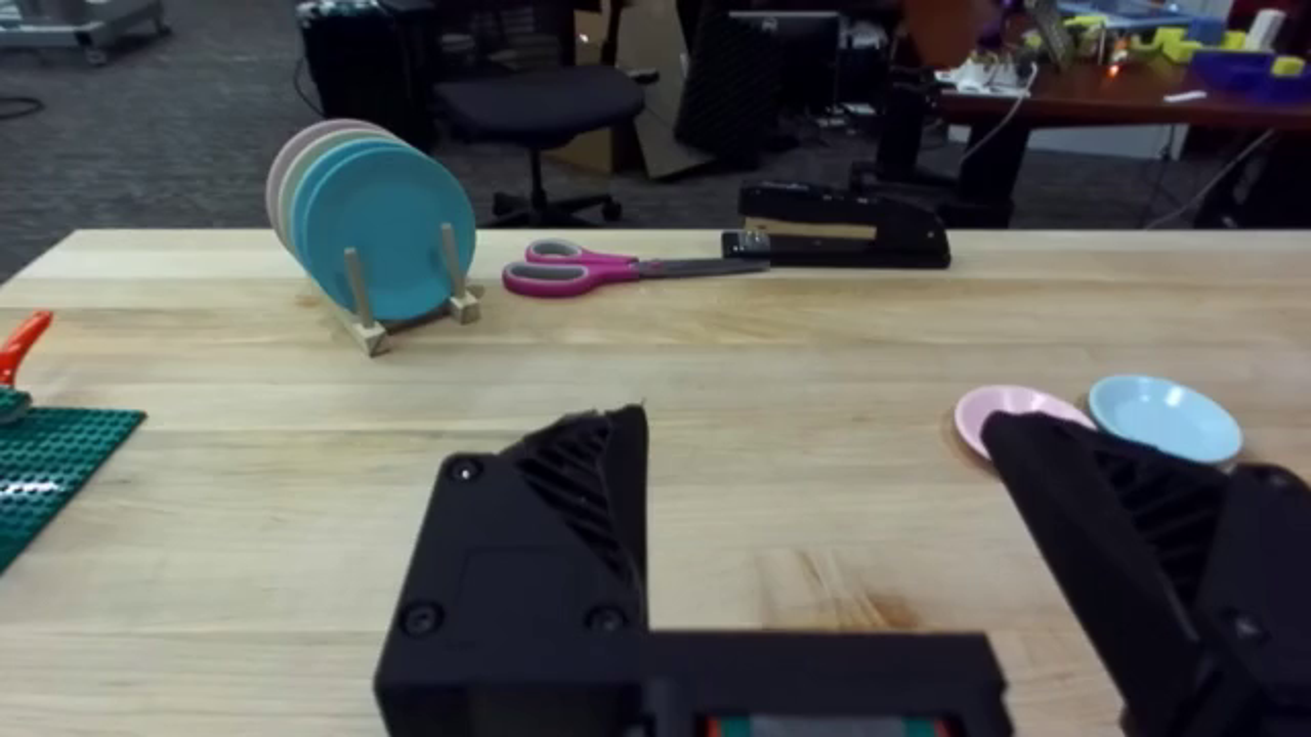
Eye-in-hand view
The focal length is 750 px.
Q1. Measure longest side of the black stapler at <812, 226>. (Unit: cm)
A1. 16.2cm

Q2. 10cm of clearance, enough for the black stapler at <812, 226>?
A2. yes

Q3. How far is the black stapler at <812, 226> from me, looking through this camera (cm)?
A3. 59.1cm

